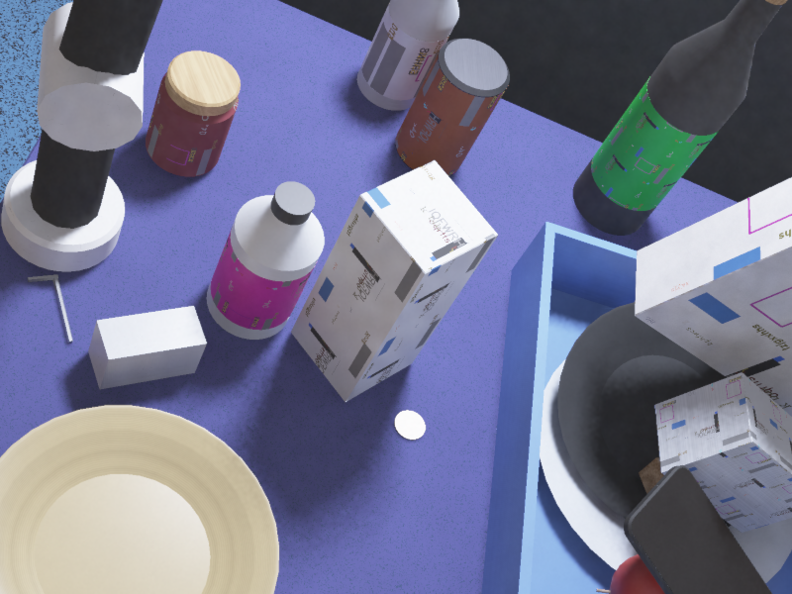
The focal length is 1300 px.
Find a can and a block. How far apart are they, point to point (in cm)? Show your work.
Can: at (452, 105), depth ≈ 111.0 cm
Block: at (147, 346), depth ≈ 94.5 cm
Offset across the image ≈ 30.5 cm
Depth offset = 111.0 - 94.5 = 16.5 cm
Total distance = √(offset across the image² + depth offset²) = √(30.5² + 16.5²) = 34.7 cm
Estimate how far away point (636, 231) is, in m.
1.241
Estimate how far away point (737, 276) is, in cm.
94.5
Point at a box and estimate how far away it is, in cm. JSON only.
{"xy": [732, 448], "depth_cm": 94.6}
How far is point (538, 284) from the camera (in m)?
1.072
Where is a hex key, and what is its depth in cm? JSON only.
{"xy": [59, 302], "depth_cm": 98.9}
